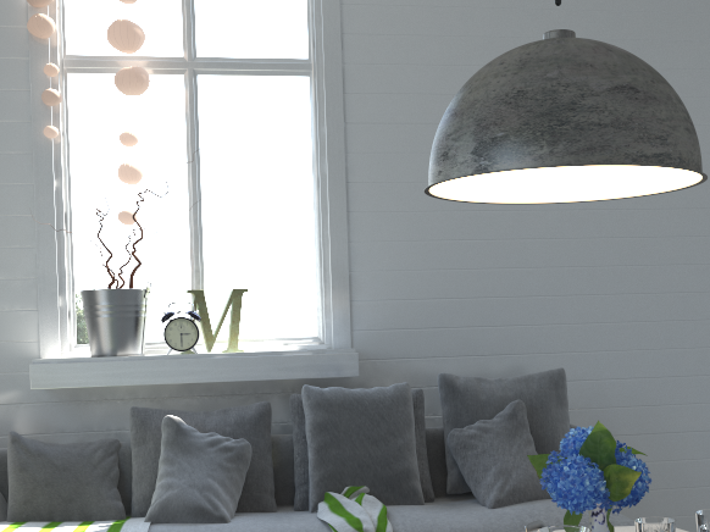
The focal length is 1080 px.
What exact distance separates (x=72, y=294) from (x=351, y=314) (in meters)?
1.35

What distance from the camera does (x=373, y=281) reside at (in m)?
5.45

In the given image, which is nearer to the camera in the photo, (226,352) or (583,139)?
(583,139)

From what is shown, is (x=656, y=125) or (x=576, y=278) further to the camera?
(x=576, y=278)

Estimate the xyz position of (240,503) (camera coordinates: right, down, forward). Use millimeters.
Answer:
(-499, 1040, 4724)

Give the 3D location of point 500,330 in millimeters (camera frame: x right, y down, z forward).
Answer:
(748, 328, 5506)

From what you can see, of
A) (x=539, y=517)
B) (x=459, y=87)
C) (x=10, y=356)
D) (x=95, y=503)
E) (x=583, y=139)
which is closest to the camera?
(x=583, y=139)

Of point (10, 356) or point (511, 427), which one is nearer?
point (511, 427)

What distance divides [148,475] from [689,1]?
12.1 ft

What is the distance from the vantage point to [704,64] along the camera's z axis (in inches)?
226

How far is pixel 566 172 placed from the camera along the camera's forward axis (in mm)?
2599

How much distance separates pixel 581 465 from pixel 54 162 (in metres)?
3.77

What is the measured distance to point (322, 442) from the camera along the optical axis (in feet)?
15.5

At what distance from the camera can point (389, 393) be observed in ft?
16.0

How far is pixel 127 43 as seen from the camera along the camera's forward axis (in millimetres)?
5199

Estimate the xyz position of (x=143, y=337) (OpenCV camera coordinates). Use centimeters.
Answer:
(-99, 34, 514)

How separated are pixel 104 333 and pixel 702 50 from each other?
3.40m

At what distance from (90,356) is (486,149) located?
356 cm

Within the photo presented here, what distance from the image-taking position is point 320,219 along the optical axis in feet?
18.0

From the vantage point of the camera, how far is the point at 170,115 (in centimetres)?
546

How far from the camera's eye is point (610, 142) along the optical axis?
203 cm

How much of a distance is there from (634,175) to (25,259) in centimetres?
353

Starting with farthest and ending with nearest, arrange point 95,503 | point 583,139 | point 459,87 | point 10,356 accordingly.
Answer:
point 459,87, point 10,356, point 95,503, point 583,139
